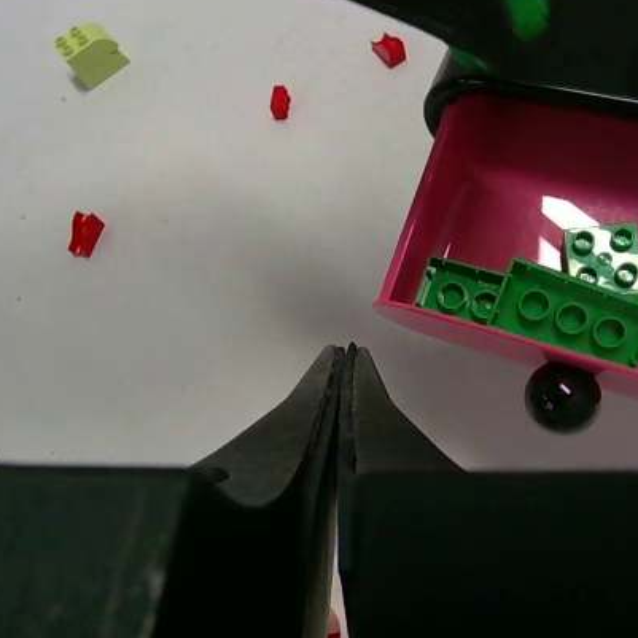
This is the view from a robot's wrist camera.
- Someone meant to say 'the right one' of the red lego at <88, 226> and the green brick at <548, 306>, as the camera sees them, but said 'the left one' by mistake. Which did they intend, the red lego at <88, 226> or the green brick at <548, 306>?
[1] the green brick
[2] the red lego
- 1
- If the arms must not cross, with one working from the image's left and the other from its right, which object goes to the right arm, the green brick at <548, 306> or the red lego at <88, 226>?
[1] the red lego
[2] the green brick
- 2
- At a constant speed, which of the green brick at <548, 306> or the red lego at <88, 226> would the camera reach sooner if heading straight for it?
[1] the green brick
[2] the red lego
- 1
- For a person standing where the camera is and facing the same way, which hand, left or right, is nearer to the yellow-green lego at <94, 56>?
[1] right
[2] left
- 2
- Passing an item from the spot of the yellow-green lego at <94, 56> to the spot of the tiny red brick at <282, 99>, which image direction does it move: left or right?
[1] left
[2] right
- 2
